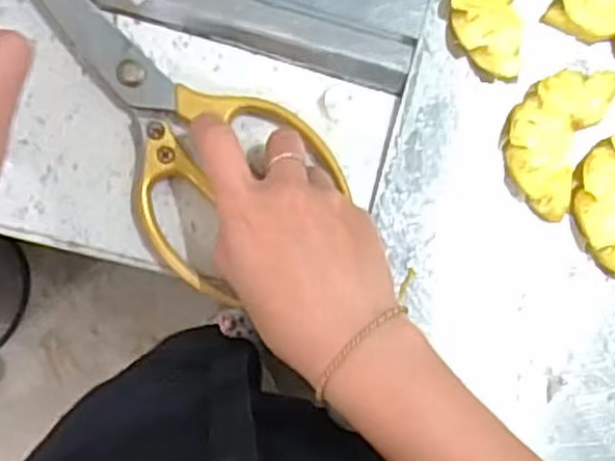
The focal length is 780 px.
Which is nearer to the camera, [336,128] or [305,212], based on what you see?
[305,212]

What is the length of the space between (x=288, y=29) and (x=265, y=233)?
0.13m

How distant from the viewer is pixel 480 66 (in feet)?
1.31

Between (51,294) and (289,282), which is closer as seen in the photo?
(289,282)

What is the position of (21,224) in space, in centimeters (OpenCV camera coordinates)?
(-13.7, -0.2, 40.3)

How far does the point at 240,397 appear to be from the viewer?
0.46 meters

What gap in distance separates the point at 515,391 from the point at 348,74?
0.19 metres

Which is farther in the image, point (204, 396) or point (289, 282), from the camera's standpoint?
point (204, 396)

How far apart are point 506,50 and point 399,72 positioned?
5.6cm

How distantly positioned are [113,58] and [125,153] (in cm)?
4.6

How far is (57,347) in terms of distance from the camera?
3.807 feet

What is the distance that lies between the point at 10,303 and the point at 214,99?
86.3 cm

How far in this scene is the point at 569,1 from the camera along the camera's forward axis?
0.40 meters

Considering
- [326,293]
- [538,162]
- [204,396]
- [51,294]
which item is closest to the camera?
[326,293]

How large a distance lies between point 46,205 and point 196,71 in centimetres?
9.9

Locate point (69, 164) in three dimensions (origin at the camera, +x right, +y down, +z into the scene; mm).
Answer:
(-116, -32, 406)

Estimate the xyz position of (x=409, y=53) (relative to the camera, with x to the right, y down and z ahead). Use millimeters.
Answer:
(54, -92, 410)

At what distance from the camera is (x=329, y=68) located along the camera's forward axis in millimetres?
413

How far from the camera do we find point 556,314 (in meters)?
0.42

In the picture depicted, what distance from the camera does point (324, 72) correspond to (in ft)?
1.36

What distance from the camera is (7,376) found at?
3.786 feet

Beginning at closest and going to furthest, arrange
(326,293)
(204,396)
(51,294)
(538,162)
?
(326,293) → (538,162) → (204,396) → (51,294)

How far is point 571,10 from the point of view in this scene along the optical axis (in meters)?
0.40
